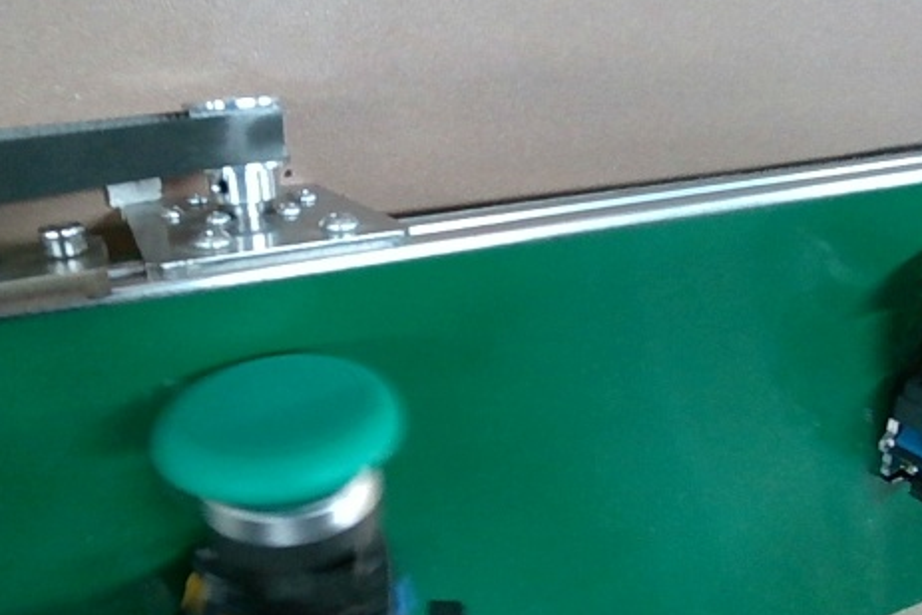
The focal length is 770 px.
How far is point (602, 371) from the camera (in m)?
0.17
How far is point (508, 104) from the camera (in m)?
0.22
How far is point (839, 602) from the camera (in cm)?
24.1
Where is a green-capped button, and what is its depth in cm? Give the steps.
Location: (279, 428)
Edges: (153, 456), (401, 407)
Size in pixels = √((401 - 153)² + (456 - 407)²) = 253 px
Physical size ≈ 4.4 cm
Depth = focal length × physical size / size in pixels = 770 × 4.4 / 253 = 13.4 cm
